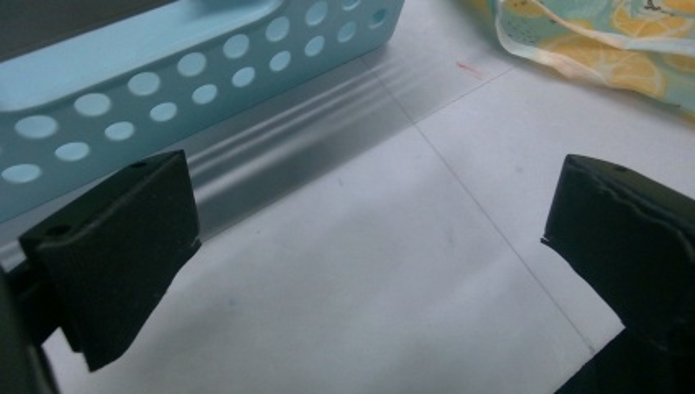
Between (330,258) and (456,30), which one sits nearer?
(330,258)

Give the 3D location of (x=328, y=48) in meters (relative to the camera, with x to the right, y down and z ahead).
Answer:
(-0.008, -0.059, 0.142)

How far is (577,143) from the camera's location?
158 millimetres

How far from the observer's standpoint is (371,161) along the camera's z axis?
0.478 ft

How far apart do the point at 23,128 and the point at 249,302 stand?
0.265ft

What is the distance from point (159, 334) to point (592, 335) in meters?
0.151

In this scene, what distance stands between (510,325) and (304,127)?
0.359ft

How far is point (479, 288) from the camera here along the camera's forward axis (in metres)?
0.131

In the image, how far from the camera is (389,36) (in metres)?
0.162

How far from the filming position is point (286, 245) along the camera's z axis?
13.0 cm

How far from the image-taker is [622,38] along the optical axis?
16.6 cm

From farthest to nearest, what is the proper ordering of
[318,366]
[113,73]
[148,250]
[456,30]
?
[456,30] > [318,366] > [113,73] > [148,250]

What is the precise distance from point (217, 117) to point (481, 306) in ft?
0.404

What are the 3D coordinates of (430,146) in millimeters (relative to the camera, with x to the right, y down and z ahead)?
(35, -21, 151)

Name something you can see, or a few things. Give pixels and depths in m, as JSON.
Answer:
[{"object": "shirt", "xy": [605, 41], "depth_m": 0.162}]

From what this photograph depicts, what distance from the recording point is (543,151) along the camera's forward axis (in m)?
0.154

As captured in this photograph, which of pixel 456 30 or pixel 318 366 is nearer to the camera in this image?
pixel 318 366

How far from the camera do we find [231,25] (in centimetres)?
10.5
